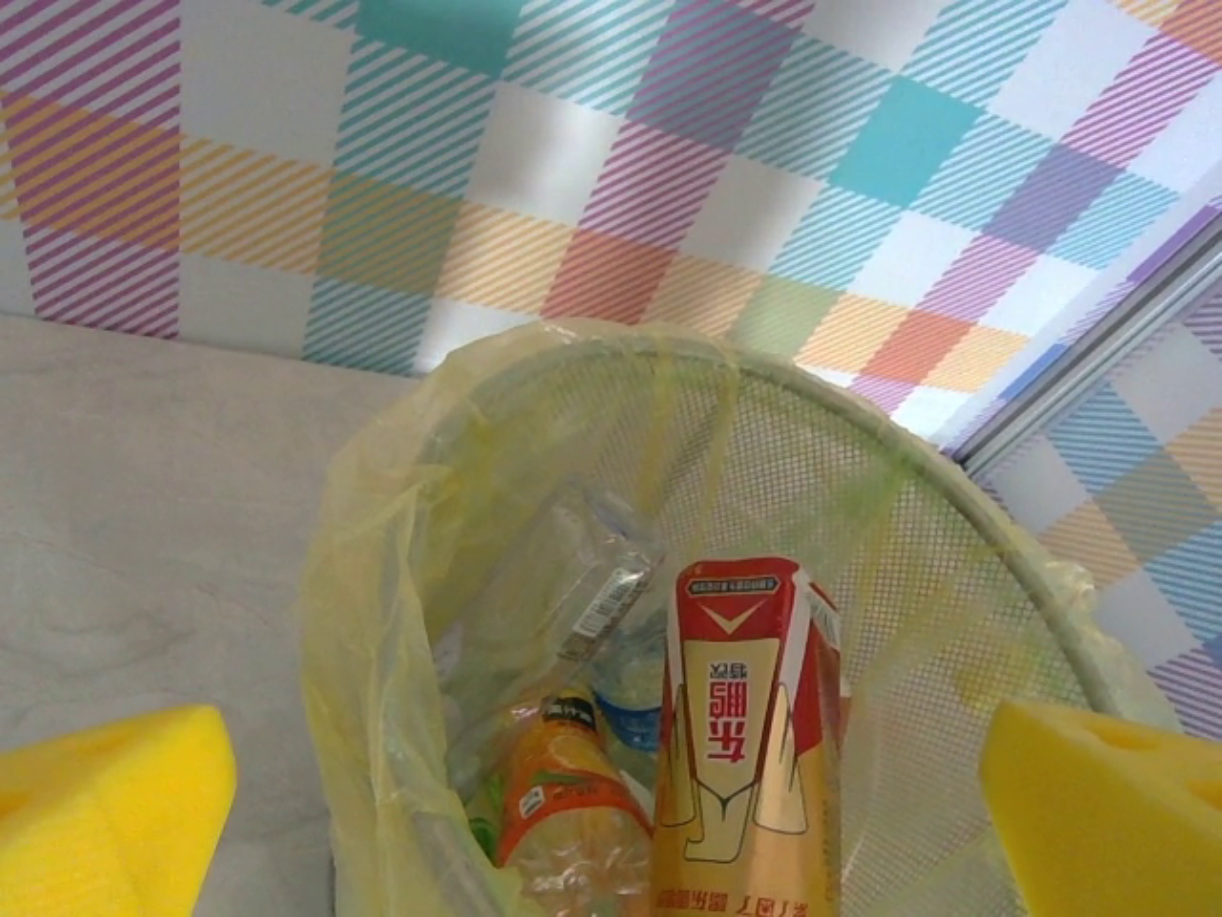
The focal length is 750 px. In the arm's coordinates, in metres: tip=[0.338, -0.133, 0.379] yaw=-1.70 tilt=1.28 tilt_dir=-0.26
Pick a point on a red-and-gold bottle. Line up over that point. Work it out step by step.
Red-and-gold bottle: pixel (749, 736)
Going straight down, the gripper lands: below the picture
Offset right in the picture ~ 0.114 m
Offset up in the picture ~ 0.080 m
Picture right, in the arm's axes = (cos(yaw), sin(yaw)) = (cos(-1.70), sin(-1.70)) = (-0.129, -0.992)
Picture up, in the arm's axes = (-sin(yaw), cos(yaw)) = (0.992, -0.129)
Move = offset right * picture right + offset up * picture up = 0.114 * (-0.129, -0.992) + 0.080 * (0.992, -0.129) = (0.065, -0.123) m
New position = tip + move = (0.338, -0.133) + (0.065, -0.123) = (0.403, -0.256) m
Distance to move = sqrt(0.065**2 + (-0.123)**2) = 0.139 m
Lined up before the move (within 0.02 m)? 0.139 >= 0.02, so no
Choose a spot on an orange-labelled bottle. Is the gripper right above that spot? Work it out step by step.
Orange-labelled bottle: pixel (556, 812)
Going straight down, the gripper lands: below the picture
Offset right in the picture ~ 0.065 m
Offset up in the picture ~ 0.068 m
Picture right, in the arm's axes = (cos(yaw), sin(yaw)) = (cos(-1.70), sin(-1.70)) = (-0.129, -0.992)
Picture up, in the arm's axes = (-sin(yaw), cos(yaw)) = (0.992, -0.129)
Move = offset right * picture right + offset up * picture up = 0.065 * (-0.129, -0.992) + 0.068 * (0.992, -0.129) = (0.059, -0.073) m
New position = tip + move = (0.338, -0.133) + (0.059, -0.073) = (0.397, -0.206) m
Distance to move = sqrt(0.059**2 + (-0.073)**2) = 0.094 m
Lined up (within 0.02 m)? 0.094 >= 0.02, so no
